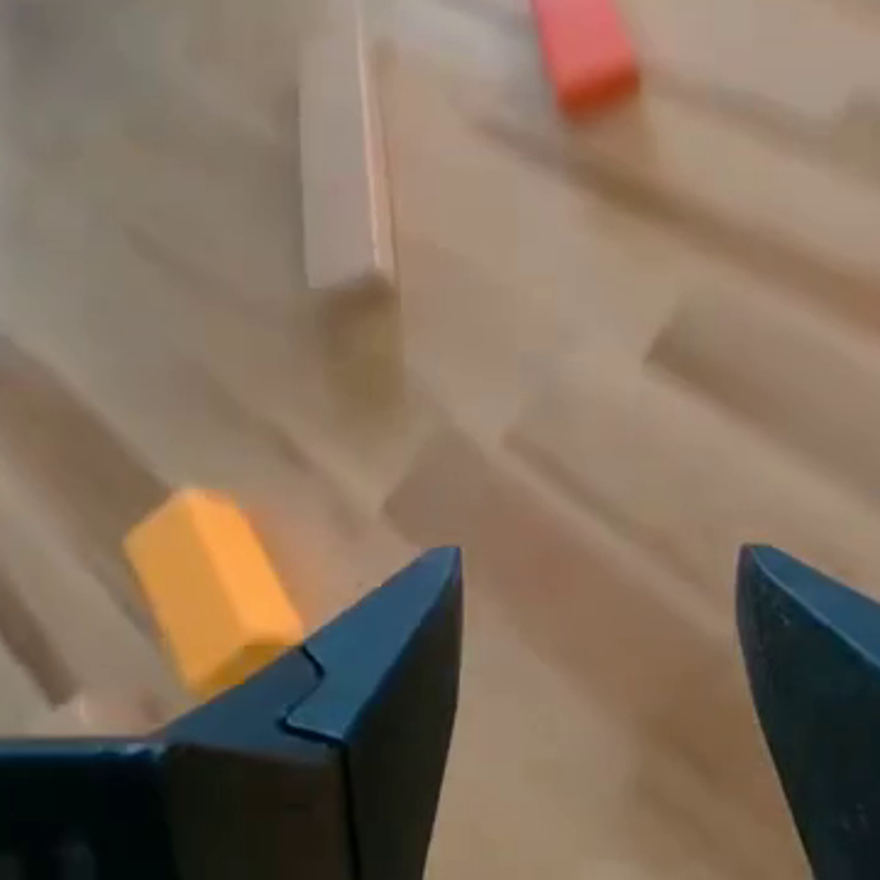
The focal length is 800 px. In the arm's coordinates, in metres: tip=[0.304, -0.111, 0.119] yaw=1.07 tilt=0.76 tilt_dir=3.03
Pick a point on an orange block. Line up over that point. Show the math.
Orange block: pixel (211, 585)
Going straight down, the gripper lands at: (728, 649)
Gap right in the picture ~ -0.152 m
Gap up in the picture ~ 0.020 m
Picture right, in the arm's axes = (cos(yaw), sin(yaw)) = (cos(1.07), sin(1.07)) = (0.480, 0.877)
Picture up, in the arm's axes = (-sin(yaw), cos(yaw)) = (-0.877, 0.480)
Move = gap right * picture right + gap up * picture up = -0.152 * (0.480, 0.877) + 0.020 * (-0.877, 0.480) = (-0.090, -0.124) m
Goal = tip + move = (0.304, -0.111) + (-0.090, -0.124) = (0.214, -0.235) m
Distance to move = sqrt((-0.090)**2 + (-0.124)**2) = 0.153 m
Lined up already (within 0.02 m)? 0.153 >= 0.02, so no
